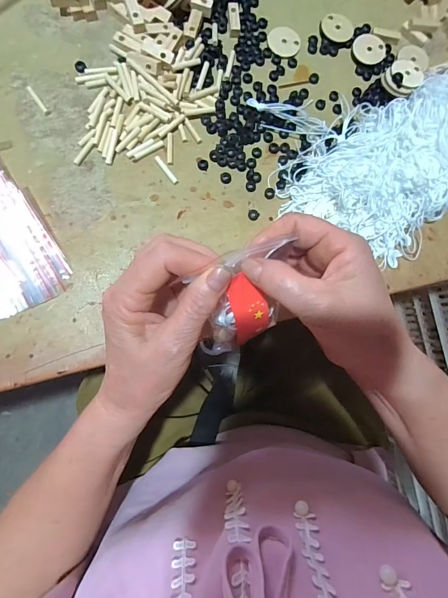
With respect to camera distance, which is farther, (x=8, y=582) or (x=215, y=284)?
(x=8, y=582)

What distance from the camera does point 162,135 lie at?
0.324 meters

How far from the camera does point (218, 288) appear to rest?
0.212 m

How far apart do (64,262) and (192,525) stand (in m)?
0.236

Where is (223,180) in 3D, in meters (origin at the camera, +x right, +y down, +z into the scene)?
(0.000, -0.114, 0.328)

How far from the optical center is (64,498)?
24.4cm

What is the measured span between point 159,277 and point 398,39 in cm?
38.0

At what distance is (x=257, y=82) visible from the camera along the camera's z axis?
13.55 inches

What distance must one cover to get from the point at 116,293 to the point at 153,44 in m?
0.258

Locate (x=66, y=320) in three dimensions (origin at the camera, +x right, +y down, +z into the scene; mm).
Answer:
(-136, 19, 296)

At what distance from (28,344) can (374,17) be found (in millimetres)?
481

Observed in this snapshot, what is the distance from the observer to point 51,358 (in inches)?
11.40

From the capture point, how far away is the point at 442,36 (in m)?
0.372

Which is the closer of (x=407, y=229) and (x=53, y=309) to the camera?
(x=53, y=309)

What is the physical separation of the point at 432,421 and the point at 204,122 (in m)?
0.318

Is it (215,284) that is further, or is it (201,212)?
(201,212)

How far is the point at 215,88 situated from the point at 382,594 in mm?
417

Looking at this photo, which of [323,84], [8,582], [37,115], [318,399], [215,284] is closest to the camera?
[215,284]

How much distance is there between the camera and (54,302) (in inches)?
11.68

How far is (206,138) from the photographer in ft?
1.080

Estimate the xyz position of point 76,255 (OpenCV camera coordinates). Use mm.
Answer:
(-132, -39, 304)

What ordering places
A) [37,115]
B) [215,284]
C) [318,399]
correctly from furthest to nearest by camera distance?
[318,399] → [37,115] → [215,284]

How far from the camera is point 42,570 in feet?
0.801
